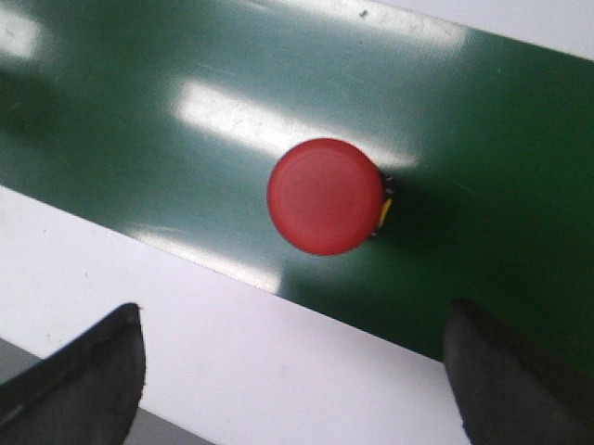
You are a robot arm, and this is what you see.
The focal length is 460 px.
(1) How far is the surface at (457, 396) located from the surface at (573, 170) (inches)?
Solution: 5.1
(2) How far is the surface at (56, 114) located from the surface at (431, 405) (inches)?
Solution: 10.9
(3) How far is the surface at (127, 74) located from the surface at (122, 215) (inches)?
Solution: 2.9
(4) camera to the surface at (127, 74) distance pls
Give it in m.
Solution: 0.237
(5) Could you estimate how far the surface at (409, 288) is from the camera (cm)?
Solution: 21.2
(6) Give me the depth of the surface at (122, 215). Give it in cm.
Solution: 24.2
